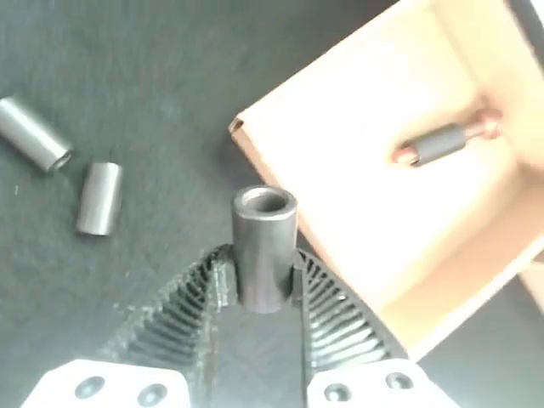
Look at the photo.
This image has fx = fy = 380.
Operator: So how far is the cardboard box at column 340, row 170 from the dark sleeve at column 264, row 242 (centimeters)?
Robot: 12.3 centimeters.
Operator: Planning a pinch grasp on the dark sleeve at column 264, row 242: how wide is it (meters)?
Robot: 0.019 meters.
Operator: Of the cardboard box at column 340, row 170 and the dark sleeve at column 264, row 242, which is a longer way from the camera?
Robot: The cardboard box.
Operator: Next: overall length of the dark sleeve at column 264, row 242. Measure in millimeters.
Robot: 41 millimeters.
